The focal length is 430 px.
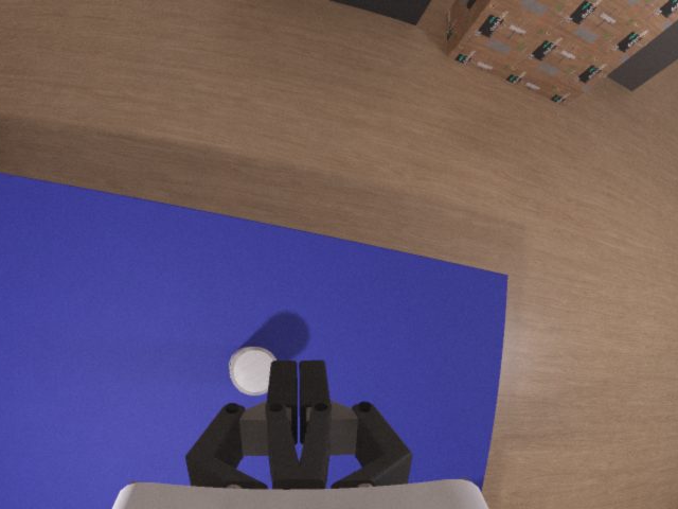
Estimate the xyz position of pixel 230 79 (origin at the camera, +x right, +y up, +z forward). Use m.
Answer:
(-0.387, 0.642, 1.452)

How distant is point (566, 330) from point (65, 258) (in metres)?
1.73

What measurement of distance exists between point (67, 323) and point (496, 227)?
1.48 meters

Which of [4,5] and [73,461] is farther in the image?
[4,5]

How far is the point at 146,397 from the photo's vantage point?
51.9cm

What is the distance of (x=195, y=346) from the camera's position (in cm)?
55.2

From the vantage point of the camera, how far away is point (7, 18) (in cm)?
126.6

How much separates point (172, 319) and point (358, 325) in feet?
0.86

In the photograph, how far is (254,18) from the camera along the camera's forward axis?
154.1cm

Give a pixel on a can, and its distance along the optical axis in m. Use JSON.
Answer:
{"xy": [251, 369], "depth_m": 0.438}

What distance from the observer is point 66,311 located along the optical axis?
51.2 centimetres

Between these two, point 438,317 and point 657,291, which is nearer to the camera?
point 438,317

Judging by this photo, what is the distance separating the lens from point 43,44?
1.29 meters

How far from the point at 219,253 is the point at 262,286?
7.5cm

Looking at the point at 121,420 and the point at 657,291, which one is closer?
the point at 121,420

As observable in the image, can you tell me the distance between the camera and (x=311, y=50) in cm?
156.9

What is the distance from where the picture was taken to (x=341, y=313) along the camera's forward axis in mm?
615

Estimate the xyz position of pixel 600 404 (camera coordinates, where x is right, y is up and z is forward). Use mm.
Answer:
(1152, -643, 1577)
